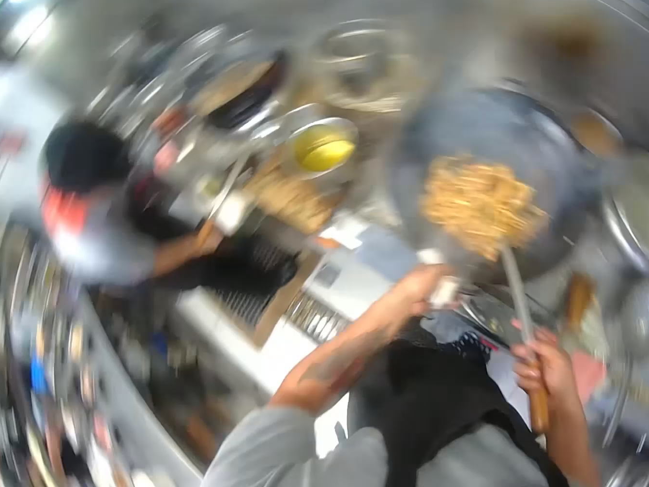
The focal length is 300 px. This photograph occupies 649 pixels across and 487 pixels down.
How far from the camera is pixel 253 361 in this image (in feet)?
5.172

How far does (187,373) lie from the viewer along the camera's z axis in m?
1.301

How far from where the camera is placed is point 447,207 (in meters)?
0.577

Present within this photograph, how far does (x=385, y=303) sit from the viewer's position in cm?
44.0

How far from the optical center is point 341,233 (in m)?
0.772

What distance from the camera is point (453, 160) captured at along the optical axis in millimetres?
636

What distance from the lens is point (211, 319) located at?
5.499 feet

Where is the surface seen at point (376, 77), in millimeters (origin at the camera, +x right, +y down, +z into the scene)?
(149, -526, 819)

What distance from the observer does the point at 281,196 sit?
34.04 inches

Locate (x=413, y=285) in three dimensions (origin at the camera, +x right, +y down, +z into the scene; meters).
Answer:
(0.136, 0.064, 0.441)

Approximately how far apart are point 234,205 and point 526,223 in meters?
0.803

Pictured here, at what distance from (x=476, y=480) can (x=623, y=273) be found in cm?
73.0

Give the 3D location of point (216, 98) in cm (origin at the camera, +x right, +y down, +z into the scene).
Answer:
(-42.0, -55.4, 98.3)

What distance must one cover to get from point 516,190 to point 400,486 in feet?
1.839

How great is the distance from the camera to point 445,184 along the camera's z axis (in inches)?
24.21
